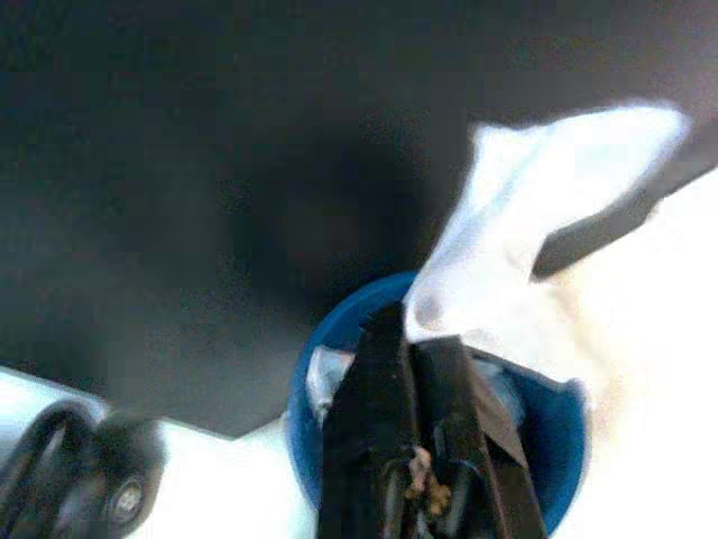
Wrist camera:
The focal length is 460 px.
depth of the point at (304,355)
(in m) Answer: The depth is 0.425 m.
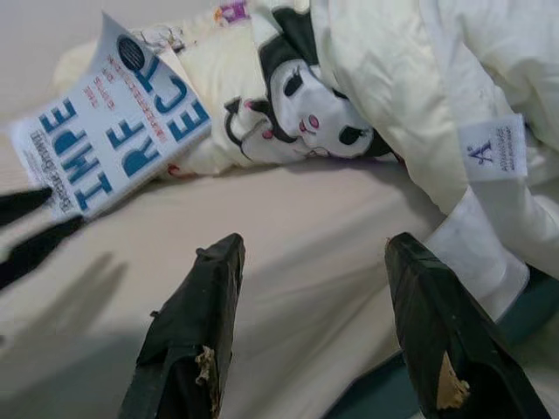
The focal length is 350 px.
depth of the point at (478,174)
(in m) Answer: The depth is 0.228 m.
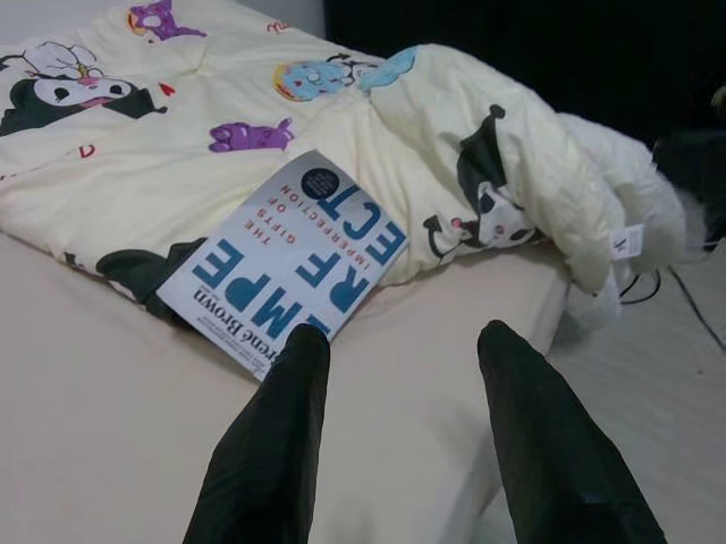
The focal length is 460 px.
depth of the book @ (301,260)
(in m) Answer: The depth is 0.416 m.
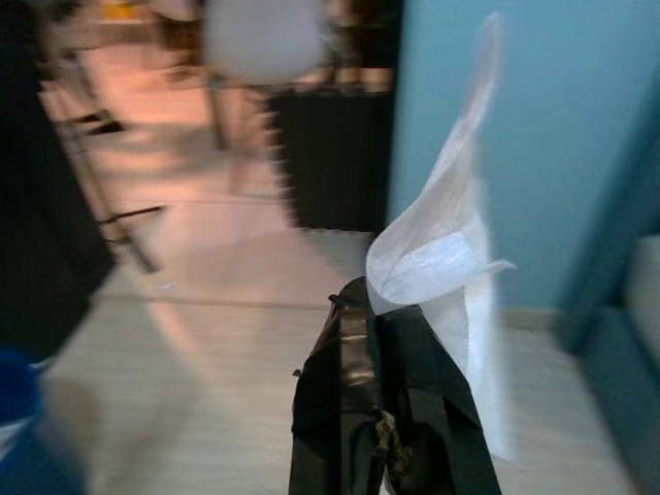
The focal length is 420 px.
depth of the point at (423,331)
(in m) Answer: The depth is 0.074 m.
